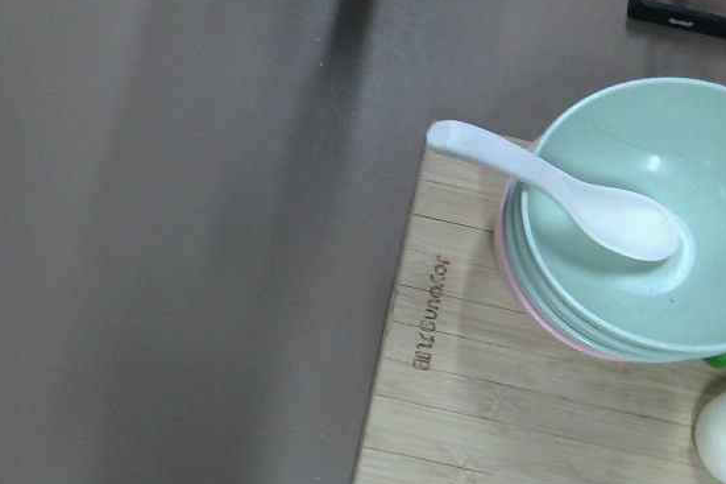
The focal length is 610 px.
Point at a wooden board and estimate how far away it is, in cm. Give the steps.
Location: (513, 437)
Endpoints: (386, 327), (710, 396)
Span in pixels = sqrt((710 - 386)**2 + (396 - 327)**2) = 331 px
Actual span ~ 20.4 cm
Depth = focal length * actual span / span in pixels = 610 * 20.4 / 331 = 37.6 cm
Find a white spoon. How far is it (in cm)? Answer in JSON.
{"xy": [625, 220], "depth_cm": 31.5}
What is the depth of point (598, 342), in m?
0.289
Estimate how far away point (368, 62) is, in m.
0.404
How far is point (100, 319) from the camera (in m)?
0.371
